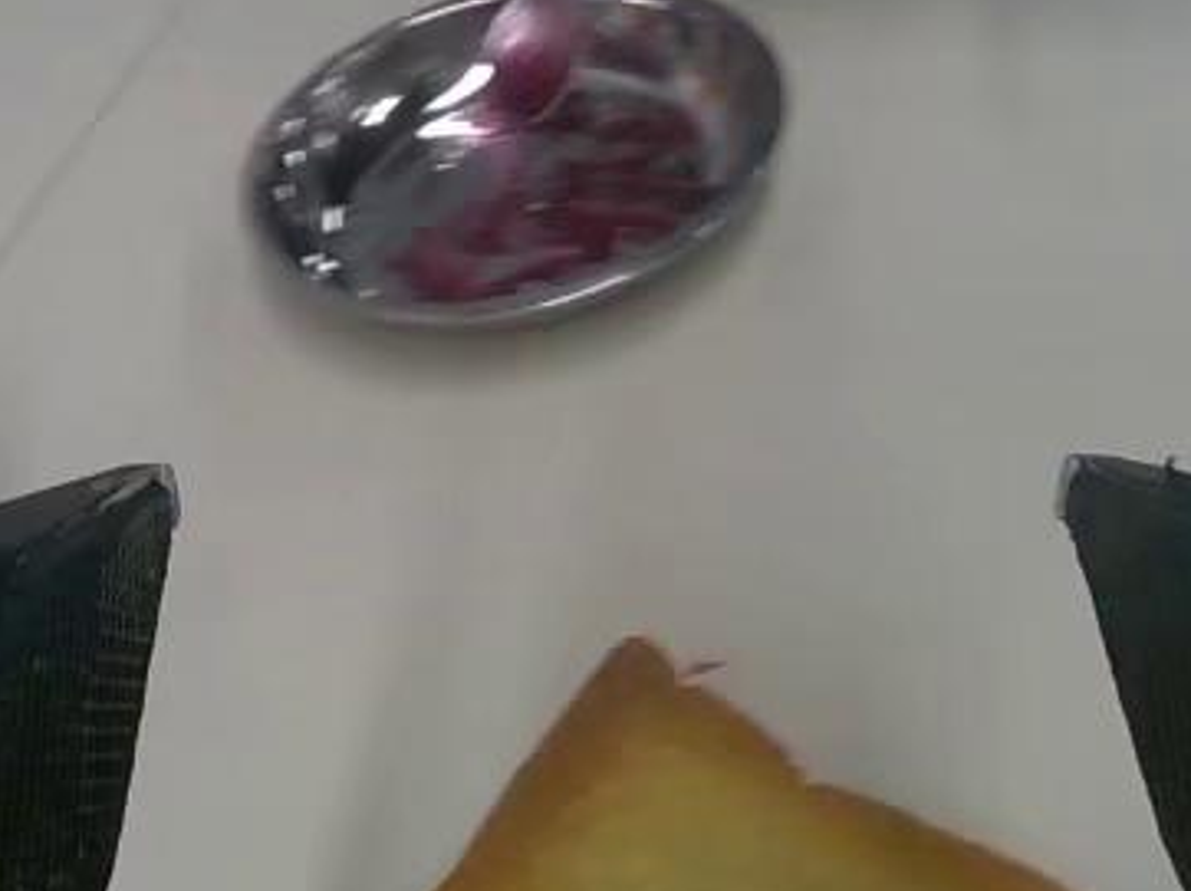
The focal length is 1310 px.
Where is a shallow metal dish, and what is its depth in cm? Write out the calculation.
Pixel: (380, 152)
Opposite edges: (253, 180), (777, 131)
Apparent size = √((777 − 253)² + (180 − 131)²) = 526 px
Real size ≈ 13.3 cm
Distance from the camera = focal length × real size / apparent size = 1310 × 13.3 / 526 = 33.1 cm
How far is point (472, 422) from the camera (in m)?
0.296
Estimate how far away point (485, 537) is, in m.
0.273
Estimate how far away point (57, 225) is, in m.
0.388
